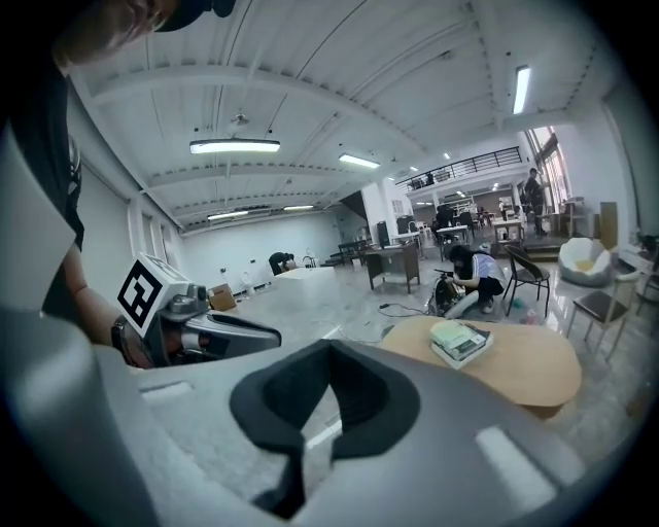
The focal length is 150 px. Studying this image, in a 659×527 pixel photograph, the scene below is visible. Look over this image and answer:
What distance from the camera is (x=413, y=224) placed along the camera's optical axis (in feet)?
14.061

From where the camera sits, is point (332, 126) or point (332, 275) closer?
point (332, 126)

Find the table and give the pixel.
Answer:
(525, 372)

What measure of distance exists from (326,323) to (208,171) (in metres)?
3.272

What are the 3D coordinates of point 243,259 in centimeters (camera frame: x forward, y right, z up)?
(458.3, -280.7, 10.2)

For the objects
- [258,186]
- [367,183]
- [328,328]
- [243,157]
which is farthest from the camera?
[367,183]

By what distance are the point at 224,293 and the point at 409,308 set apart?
4255 millimetres

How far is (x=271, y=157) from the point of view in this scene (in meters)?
2.579

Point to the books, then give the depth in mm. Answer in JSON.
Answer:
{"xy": [460, 343], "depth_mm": 517}

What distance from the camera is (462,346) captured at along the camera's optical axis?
49.7 cm

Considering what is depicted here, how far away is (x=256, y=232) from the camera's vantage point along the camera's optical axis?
15.621 feet

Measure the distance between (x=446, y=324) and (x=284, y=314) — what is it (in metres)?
2.580

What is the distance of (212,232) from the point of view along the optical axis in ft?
13.312

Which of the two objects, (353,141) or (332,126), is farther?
(353,141)

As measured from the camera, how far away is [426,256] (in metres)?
4.212

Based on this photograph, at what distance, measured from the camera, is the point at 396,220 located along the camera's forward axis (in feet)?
15.942

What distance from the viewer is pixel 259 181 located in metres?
3.385

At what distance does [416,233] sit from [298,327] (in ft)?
13.347

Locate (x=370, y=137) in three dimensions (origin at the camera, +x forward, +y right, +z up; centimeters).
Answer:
(254.5, 76.9, 249.9)
